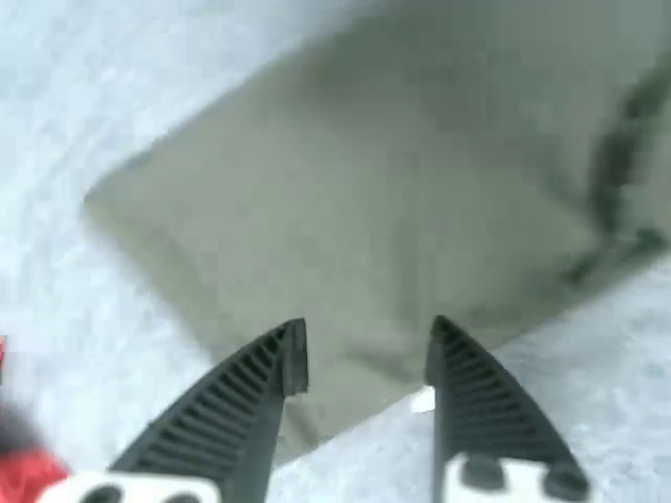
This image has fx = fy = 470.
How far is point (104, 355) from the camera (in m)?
0.23
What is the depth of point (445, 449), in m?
0.08
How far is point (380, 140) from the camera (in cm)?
20.1
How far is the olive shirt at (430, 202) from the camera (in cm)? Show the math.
True size ≈ 16.0 cm
Opposite edges: (335, 28), (506, 341)
Size in pixels = √((506 − 335)² + (341 − 28)²) = 357 px
Distance = focal length × true size / size in pixels = 470 × 16.0 / 357 = 21.1 cm
